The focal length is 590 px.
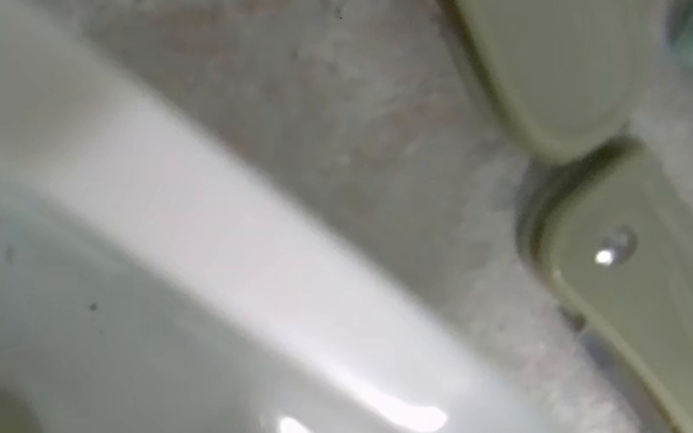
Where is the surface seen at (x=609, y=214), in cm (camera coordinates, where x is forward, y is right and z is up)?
(11.1, 3.9, -0.1)

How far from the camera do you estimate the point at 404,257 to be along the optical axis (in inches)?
3.95

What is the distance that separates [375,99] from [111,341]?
0.169ft

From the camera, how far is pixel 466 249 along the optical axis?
0.10 m

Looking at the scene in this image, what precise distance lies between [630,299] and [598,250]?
1.1 cm

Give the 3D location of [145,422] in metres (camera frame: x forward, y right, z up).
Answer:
(0.086, -0.031, -0.030)

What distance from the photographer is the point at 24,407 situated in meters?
0.08

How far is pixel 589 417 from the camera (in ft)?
0.39

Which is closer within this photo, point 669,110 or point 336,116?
point 336,116

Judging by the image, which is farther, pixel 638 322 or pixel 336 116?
pixel 638 322

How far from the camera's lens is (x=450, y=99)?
0.10 metres

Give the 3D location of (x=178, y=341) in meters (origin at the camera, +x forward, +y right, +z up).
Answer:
(0.086, -0.025, -0.017)

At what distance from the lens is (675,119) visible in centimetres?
11.4

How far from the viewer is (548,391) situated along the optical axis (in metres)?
0.12

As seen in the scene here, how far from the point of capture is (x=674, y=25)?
0.11 meters

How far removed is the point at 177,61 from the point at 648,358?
3.64 inches

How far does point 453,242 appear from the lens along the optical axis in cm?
10.3

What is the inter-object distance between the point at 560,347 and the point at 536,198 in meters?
0.03
